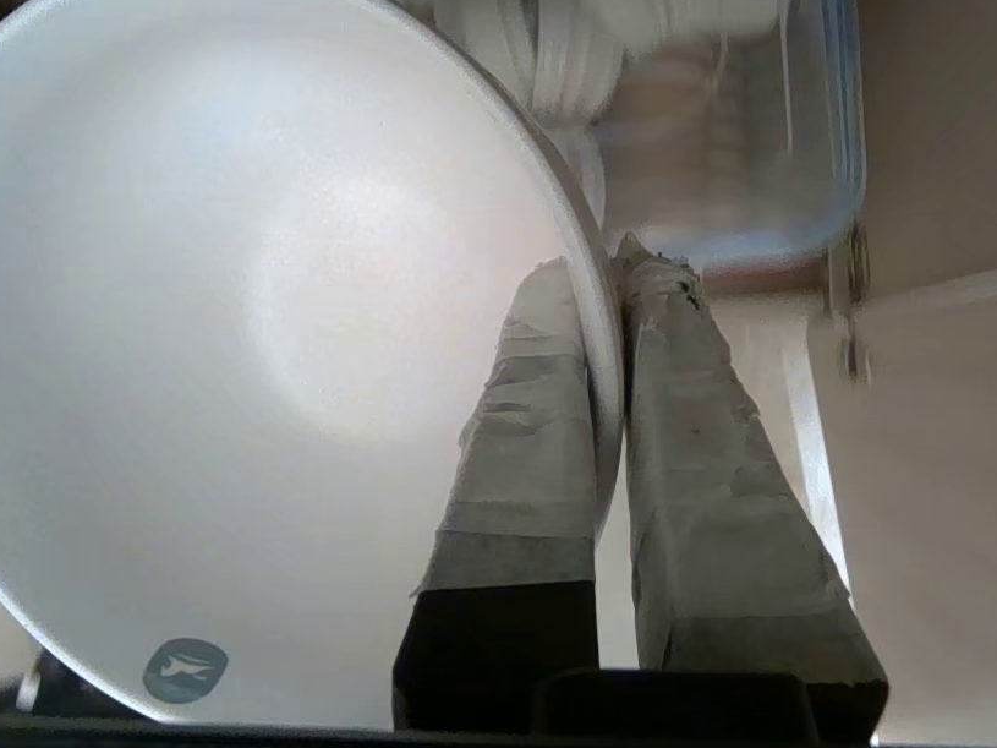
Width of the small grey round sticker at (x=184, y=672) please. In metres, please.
0.012 metres or so.
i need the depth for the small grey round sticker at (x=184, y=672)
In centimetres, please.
I'd say 13.1 centimetres.
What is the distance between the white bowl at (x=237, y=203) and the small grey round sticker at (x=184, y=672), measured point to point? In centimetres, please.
Best guess: 8.3 centimetres.
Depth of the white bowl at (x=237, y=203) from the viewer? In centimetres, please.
It's about 14.9 centimetres away.
